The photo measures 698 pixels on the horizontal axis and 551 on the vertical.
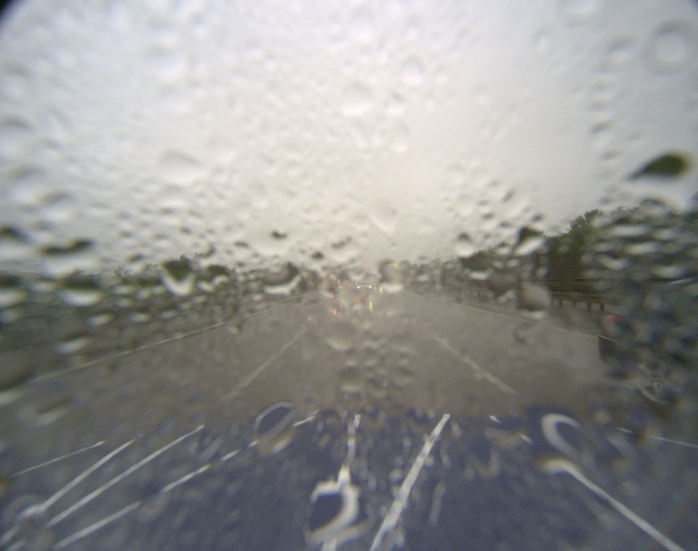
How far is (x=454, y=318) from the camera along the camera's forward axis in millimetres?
10001

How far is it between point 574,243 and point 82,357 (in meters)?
48.7

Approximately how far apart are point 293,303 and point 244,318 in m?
8.65

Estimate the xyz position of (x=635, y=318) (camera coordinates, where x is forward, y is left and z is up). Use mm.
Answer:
(3018, -3470, -529)

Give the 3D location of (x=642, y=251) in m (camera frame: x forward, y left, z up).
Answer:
(26.03, -30.31, 2.40)

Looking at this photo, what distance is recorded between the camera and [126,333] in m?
10.1

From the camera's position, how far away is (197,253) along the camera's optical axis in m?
30.2

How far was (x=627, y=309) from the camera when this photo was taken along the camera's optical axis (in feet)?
10.4

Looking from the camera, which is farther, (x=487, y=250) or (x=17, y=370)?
(x=487, y=250)

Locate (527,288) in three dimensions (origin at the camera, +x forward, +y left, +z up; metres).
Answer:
(14.89, -10.43, -0.76)

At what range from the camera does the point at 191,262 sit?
28884mm

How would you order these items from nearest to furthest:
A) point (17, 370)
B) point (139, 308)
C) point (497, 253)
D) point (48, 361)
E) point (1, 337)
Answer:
point (17, 370) → point (48, 361) → point (1, 337) → point (139, 308) → point (497, 253)

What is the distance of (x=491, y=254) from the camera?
192ft

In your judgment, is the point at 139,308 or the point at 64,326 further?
the point at 139,308

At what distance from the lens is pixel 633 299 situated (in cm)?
322

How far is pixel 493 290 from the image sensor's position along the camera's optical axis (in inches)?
616

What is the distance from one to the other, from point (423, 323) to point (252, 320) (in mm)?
7598

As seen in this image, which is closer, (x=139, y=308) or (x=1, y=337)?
(x=1, y=337)

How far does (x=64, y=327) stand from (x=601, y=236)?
46.6 meters

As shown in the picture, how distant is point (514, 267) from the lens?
1884 inches

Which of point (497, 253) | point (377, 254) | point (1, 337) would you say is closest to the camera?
point (377, 254)

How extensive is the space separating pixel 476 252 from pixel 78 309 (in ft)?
242

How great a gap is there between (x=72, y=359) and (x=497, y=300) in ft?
61.3
